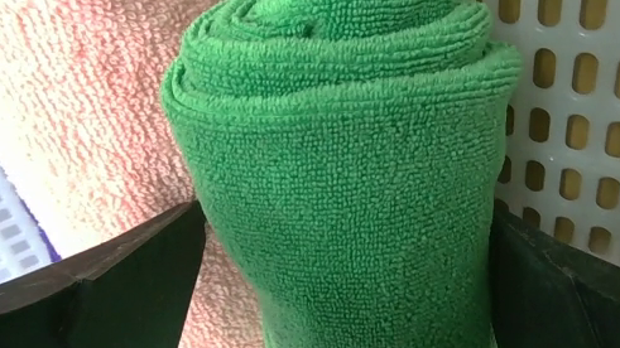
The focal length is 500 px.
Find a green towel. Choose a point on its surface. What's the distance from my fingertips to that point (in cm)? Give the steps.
Where the fingertips would meet: at (337, 212), depth ~ 14.9 cm
Green towel: at (335, 97), depth ~ 8.9 cm
Ahead = object depth - fingertip depth = 8.9 - 14.9 = -6.0 cm
Right of the fingertips ~ 0.2 cm
Down from the fingertips ~ -2.7 cm
Total distance = sqrt(ahead**2 + right**2 + down**2) = sqrt((-6.0)**2 + 0.2**2 + (-2.7)**2) = 6.6 cm
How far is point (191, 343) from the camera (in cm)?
15.6
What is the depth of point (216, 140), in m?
0.10
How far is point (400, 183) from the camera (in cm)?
9.6
